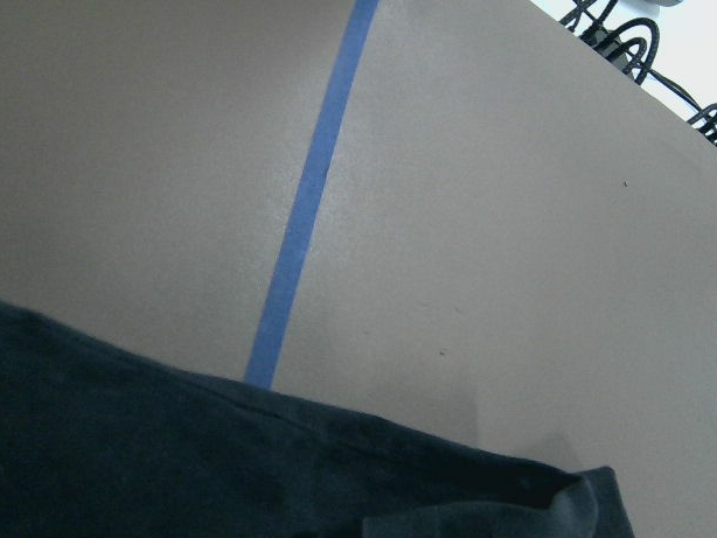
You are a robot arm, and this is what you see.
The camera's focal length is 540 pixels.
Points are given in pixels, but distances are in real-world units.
Euclidean the spot at pixel (148, 260)–the spot at pixel (190, 103): 59 mm
Euclidean the spot at pixel (153, 112)–the spot at pixel (653, 357): 276 mm
Euclidean the spot at pixel (166, 368)–the spot at pixel (199, 139): 80 mm
the spot at pixel (166, 368) camera distance: 160 mm
the spot at pixel (543, 490) depth (from camera): 210 mm
